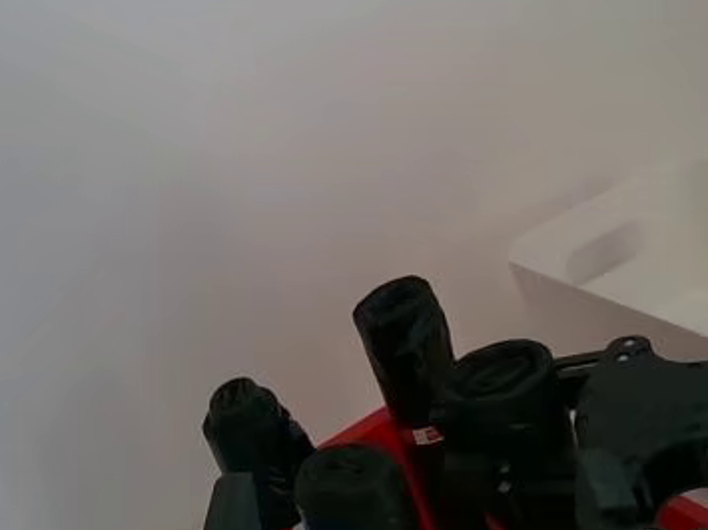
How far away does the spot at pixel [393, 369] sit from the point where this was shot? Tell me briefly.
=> About 0.399 metres from the camera.
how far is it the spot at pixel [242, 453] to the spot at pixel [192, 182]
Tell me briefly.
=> Roughly 0.204 metres in a straight line.
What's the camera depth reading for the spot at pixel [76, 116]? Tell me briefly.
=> 0.463 metres or so.
